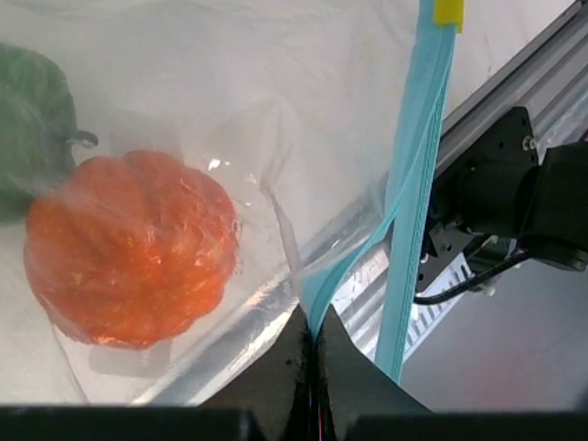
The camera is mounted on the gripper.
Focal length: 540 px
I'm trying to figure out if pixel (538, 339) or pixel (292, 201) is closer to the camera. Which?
pixel (292, 201)
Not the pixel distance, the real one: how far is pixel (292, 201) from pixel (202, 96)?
9.2 cm
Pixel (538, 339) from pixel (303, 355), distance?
57.2 cm
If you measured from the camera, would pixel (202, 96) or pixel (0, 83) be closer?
pixel (0, 83)
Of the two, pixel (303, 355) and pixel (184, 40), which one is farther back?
pixel (184, 40)
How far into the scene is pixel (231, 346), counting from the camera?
35.7 cm
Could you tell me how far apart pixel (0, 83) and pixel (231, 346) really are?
20.1 cm
